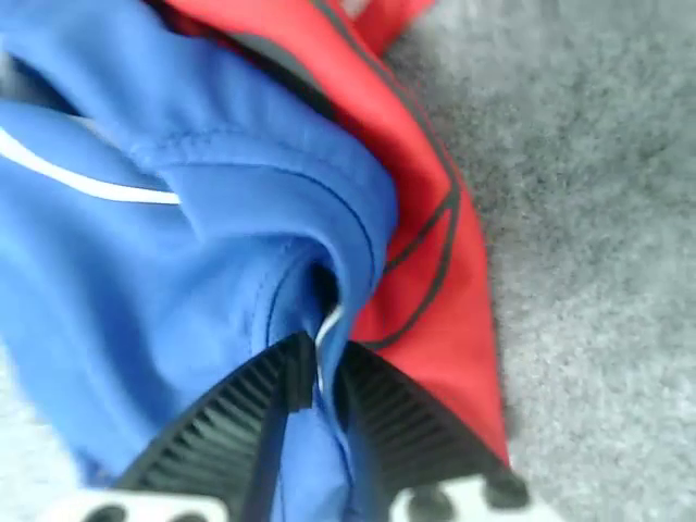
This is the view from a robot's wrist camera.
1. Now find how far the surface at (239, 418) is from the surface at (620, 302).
~11.6 centimetres.
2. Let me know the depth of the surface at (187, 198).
~10.7 centimetres.
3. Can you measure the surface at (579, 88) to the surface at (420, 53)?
~4.7 centimetres.
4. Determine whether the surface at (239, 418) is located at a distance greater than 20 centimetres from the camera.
No.
